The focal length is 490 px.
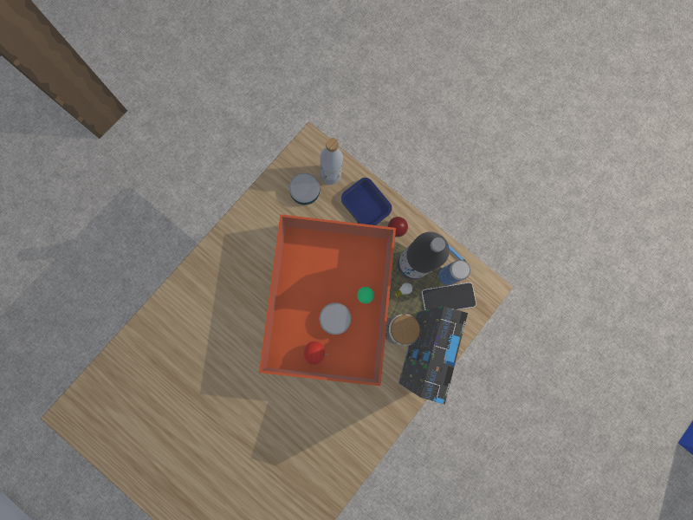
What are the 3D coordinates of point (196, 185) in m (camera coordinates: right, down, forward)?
(-0.627, -0.312, 2.040)

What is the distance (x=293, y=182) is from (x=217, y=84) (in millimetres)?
1013

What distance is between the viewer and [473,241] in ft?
6.76

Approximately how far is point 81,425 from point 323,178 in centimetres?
91.1

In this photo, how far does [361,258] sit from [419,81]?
1149 millimetres

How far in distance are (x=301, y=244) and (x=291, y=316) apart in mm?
201

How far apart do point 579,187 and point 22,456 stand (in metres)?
2.49

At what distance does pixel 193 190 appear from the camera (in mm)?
2036

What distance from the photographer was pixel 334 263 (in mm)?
1361

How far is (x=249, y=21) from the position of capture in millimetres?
2162

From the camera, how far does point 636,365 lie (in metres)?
2.01

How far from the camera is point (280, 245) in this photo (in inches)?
50.65

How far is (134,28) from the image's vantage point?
213.1 cm

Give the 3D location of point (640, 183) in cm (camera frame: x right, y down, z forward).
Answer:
(128.3, -33.5, 213.5)

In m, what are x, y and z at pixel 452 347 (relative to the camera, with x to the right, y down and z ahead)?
(0.227, 0.188, 1.048)

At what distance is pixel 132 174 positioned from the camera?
203.3 centimetres

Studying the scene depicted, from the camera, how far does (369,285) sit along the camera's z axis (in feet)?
4.45

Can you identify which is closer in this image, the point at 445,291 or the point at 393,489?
the point at 445,291

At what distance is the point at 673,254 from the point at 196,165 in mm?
2063

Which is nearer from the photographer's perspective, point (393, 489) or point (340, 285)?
point (340, 285)
